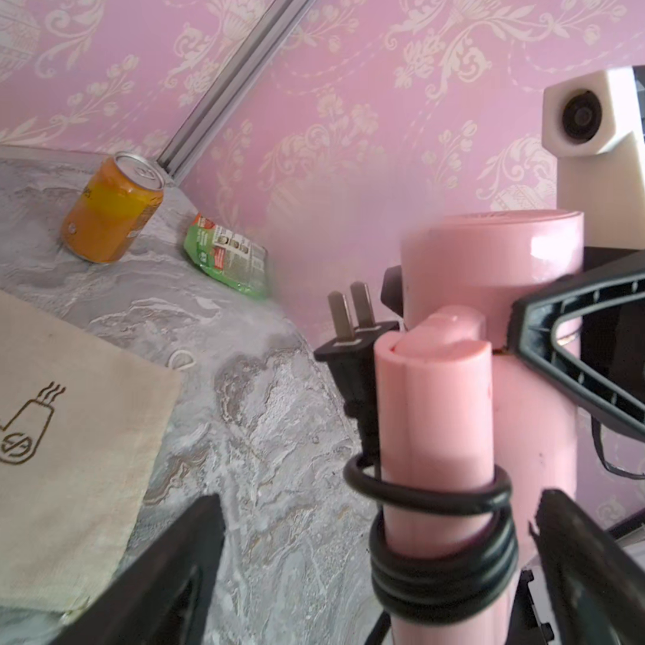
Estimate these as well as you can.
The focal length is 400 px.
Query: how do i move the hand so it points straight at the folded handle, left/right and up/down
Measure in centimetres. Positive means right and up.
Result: +1.2, +1.9
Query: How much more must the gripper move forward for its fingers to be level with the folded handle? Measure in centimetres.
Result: 1.3
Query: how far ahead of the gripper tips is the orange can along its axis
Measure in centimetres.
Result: 34.4
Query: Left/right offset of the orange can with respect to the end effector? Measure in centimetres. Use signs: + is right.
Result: -28.5
